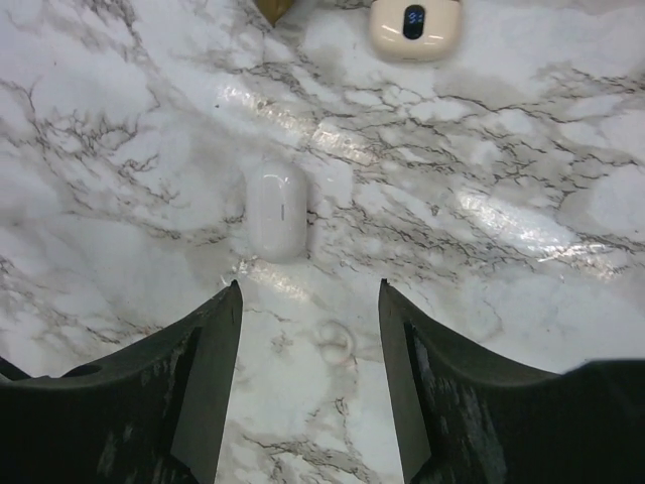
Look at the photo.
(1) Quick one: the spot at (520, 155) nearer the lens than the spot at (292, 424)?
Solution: yes
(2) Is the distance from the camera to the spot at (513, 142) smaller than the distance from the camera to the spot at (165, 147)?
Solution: yes
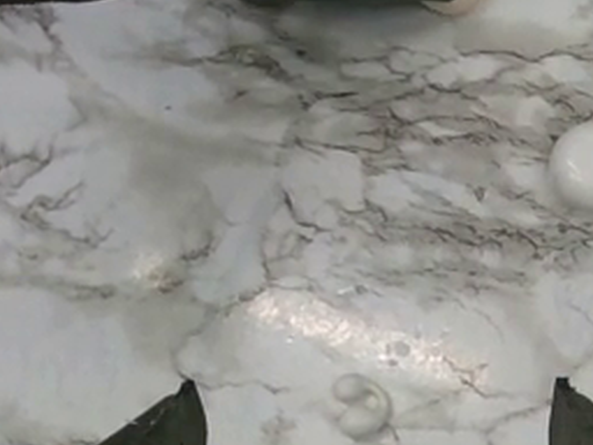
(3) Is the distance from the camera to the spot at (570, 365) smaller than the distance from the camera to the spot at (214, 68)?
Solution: yes
